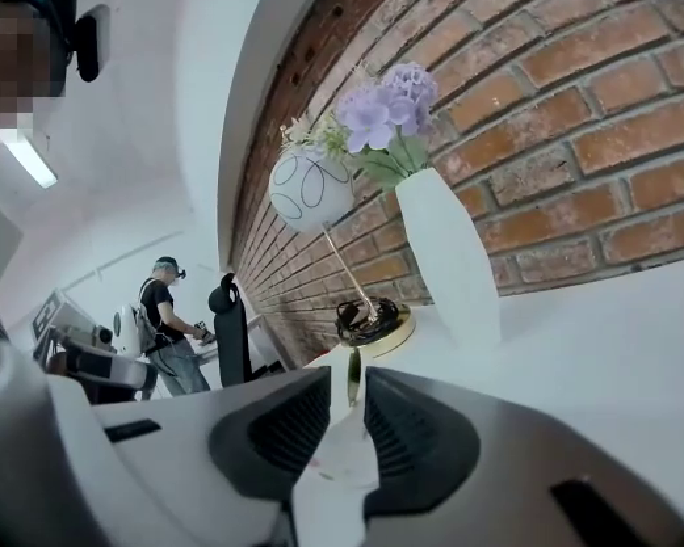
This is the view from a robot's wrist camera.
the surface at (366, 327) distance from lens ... 0.34 m
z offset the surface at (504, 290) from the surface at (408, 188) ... 0.08 m
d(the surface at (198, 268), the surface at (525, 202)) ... 2.80 m
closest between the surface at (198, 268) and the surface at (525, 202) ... the surface at (525, 202)
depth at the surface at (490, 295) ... 0.17 m
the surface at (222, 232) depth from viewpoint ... 1.27 m
